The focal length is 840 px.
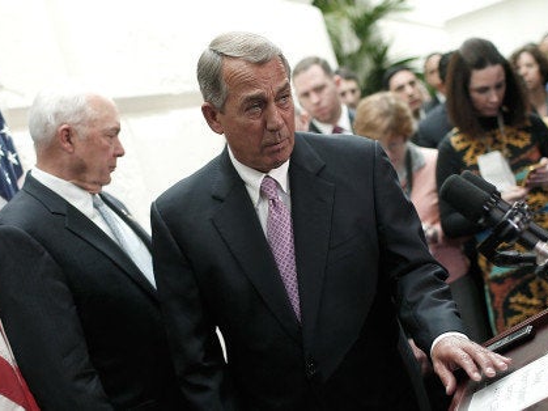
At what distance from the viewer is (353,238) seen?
2.13 m

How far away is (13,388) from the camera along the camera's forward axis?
103 inches

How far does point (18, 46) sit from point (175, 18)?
144 cm

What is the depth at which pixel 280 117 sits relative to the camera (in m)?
2.08

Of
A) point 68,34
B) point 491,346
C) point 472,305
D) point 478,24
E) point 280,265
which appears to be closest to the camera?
point 491,346

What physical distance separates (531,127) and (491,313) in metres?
0.84

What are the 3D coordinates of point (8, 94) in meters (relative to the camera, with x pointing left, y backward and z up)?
(1.31, -4.20, 0.55)

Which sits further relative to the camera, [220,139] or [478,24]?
[478,24]

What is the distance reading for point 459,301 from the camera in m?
3.82

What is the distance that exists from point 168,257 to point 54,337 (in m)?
0.51

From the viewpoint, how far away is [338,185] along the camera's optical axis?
2.18 metres

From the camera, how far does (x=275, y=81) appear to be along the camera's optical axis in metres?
2.05

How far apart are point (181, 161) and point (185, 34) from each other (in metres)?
0.90

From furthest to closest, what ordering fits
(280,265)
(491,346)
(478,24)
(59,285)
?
(478,24) > (59,285) > (280,265) > (491,346)

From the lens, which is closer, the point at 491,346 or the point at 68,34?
the point at 491,346

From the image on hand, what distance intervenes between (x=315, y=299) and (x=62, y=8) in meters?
3.22

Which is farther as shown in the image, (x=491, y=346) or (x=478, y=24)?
(x=478, y=24)

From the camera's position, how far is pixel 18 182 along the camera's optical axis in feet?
11.7

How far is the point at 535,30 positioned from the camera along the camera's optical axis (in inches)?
567

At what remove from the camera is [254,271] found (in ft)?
7.01

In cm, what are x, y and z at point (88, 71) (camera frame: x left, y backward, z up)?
(104, -474, 75)

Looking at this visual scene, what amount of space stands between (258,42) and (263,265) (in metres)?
0.56

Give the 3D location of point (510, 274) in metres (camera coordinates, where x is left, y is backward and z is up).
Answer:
(-1.00, -3.49, -0.29)
